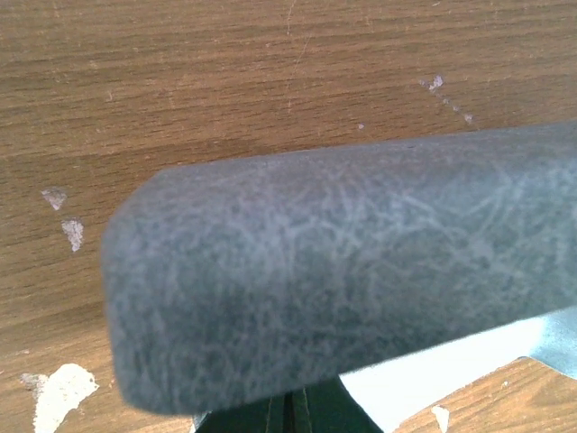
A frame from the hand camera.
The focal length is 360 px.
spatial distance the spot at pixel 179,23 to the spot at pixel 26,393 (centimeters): 12
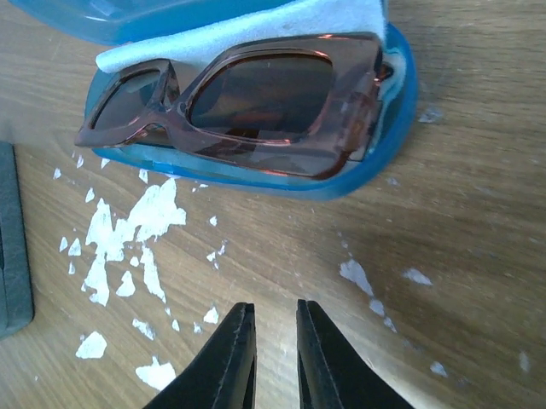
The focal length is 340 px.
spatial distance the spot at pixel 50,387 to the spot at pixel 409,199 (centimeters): 27
